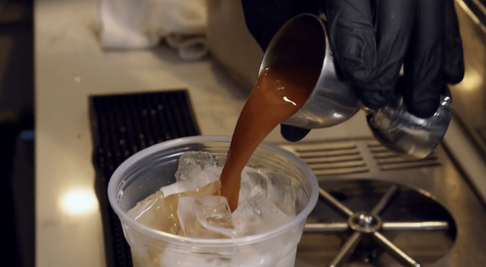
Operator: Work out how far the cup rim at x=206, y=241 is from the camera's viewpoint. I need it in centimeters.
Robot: 37 centimeters
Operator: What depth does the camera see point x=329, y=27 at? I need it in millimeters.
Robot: 403 millimeters
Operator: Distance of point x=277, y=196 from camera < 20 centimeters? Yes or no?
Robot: no
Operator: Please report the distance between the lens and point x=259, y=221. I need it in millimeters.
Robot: 418 millimeters
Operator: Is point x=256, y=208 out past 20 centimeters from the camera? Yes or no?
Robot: yes
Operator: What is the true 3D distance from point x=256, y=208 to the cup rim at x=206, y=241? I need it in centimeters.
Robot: 6 centimeters
